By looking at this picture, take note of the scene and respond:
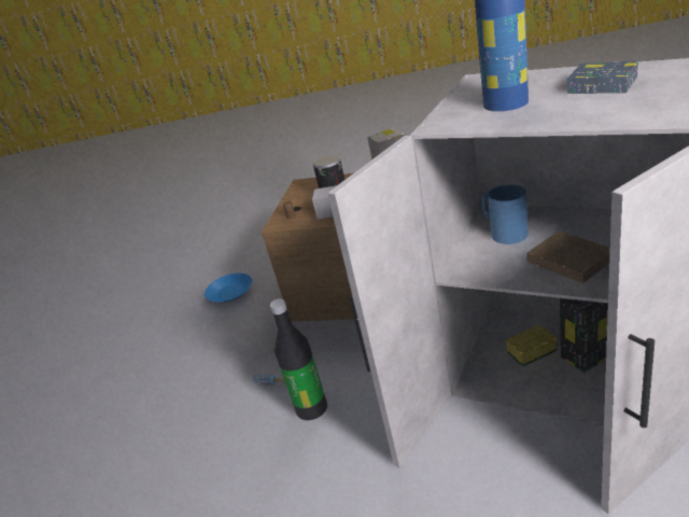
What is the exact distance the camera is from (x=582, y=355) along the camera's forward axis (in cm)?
122.8

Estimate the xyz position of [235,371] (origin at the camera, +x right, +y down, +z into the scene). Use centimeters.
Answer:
(-28.2, 29.1, 150.6)

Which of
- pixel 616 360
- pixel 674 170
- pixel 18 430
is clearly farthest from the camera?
pixel 18 430

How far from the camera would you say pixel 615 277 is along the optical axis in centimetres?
73.8

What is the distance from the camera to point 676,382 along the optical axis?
3.100 ft

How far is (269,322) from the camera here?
1.657 m

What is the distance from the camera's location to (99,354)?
1695 mm

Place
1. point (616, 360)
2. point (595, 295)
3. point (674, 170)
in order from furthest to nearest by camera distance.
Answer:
1. point (595, 295)
2. point (616, 360)
3. point (674, 170)

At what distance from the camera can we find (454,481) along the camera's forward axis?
43.21 inches

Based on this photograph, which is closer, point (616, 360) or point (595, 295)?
point (616, 360)

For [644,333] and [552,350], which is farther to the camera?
[552,350]

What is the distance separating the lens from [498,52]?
3.048ft

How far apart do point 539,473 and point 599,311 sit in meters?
0.347

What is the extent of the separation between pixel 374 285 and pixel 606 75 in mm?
506

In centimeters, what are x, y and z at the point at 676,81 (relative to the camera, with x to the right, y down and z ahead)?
(53.2, -28.4, 93.4)

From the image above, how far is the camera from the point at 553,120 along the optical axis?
902 millimetres

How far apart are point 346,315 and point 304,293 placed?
5.06 inches

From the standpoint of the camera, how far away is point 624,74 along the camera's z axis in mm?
928

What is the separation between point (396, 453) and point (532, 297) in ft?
1.796

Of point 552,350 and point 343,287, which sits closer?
point 552,350

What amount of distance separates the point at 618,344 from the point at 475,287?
32.8cm

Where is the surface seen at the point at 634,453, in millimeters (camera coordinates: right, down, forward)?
(474, 319, 953)

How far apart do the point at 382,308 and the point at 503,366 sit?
0.463 metres
